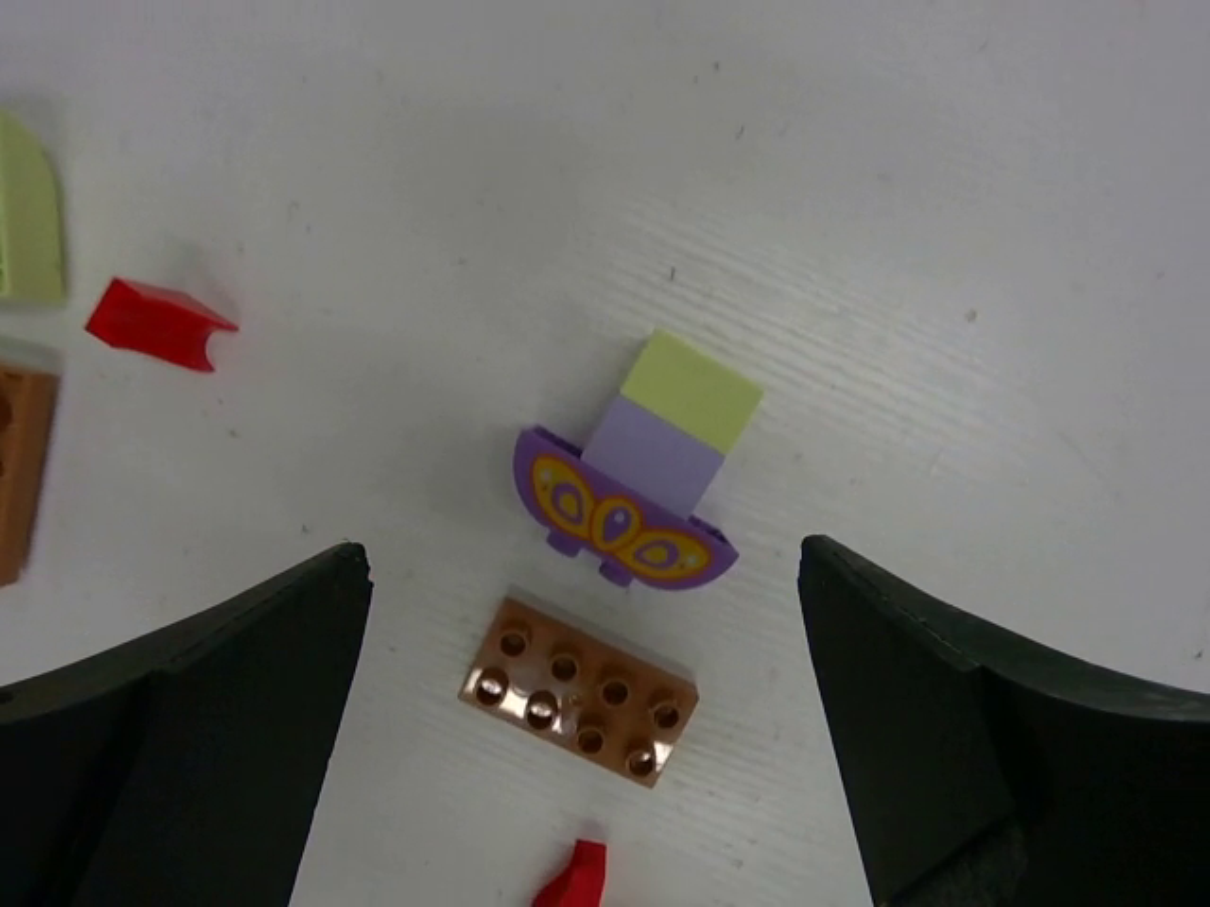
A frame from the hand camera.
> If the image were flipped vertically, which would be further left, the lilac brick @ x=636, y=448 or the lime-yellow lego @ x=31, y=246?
The lime-yellow lego.
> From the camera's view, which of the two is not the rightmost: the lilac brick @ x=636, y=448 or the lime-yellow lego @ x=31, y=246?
The lime-yellow lego.
